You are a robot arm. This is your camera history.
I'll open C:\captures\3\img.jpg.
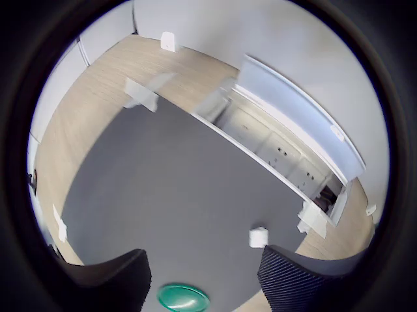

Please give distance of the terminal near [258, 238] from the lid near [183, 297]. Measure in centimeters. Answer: About 16.1 cm apart.
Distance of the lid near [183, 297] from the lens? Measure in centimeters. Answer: Estimated at 19.7 cm.
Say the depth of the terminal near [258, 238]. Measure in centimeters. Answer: Its depth is about 22.3 cm.
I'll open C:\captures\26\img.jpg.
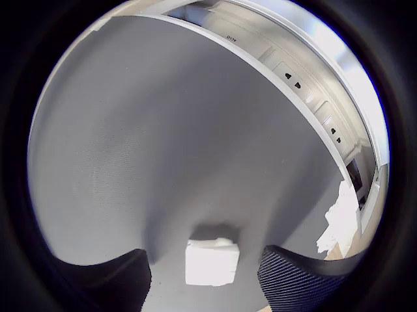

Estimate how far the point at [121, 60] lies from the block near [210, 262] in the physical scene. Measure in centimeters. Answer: It's about 12.6 cm.
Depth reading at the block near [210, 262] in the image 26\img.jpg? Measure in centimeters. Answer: 7.1 cm.
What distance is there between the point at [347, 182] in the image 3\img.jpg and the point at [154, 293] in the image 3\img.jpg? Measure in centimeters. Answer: approx 42.2 cm
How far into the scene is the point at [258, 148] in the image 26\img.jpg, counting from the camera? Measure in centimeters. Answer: Depth: 8.4 cm.
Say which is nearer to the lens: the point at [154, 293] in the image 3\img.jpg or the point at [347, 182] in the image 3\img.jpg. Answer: The point at [154, 293] in the image 3\img.jpg, I think.
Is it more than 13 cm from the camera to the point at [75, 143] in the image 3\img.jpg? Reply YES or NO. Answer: YES
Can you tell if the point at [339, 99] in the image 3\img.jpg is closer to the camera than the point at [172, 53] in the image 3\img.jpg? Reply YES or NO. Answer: YES
